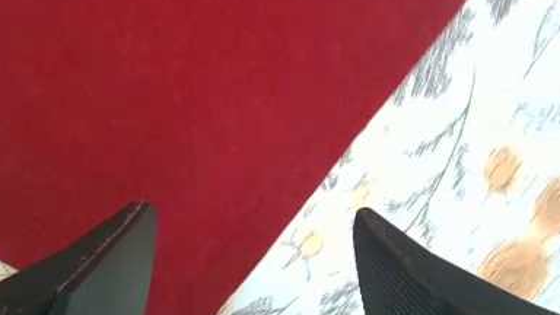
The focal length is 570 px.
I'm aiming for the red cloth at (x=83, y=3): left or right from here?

left

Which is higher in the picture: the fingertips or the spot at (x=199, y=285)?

the fingertips

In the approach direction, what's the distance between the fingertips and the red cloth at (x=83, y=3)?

8.3 centimetres

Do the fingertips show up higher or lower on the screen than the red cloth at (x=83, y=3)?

lower

